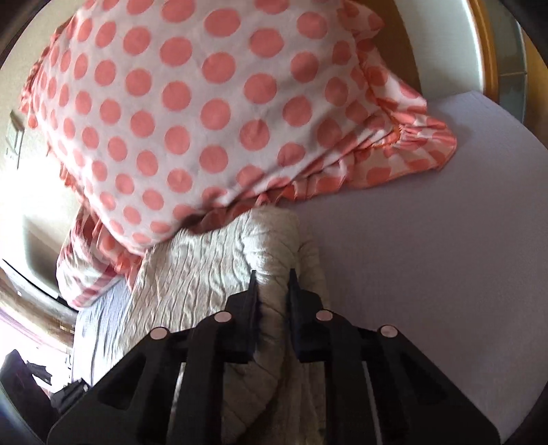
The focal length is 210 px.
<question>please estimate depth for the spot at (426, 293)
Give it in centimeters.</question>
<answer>10.7 cm.</answer>
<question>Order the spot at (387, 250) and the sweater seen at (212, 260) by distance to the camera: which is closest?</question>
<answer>The spot at (387, 250).</answer>
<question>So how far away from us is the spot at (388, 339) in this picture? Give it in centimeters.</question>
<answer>6.3 cm.</answer>
